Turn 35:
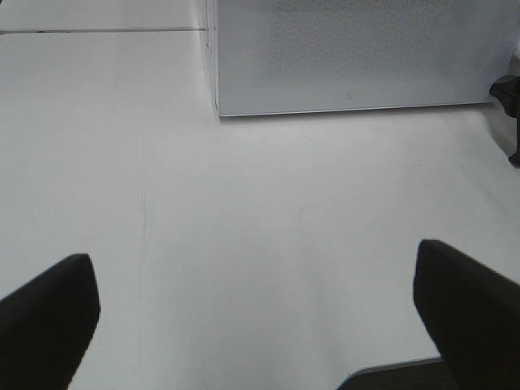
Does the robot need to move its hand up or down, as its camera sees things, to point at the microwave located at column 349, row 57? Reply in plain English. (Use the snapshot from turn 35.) The gripper, to aim squarely at the microwave located at column 349, row 57, must move in the image up.
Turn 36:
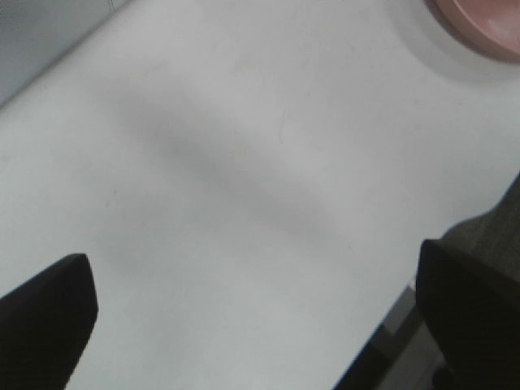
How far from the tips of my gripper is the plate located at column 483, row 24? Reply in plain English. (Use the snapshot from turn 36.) Distance from the fingertips to the plate located at column 483, row 24: 37.8 centimetres.
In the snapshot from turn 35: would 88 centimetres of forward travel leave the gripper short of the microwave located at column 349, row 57 no
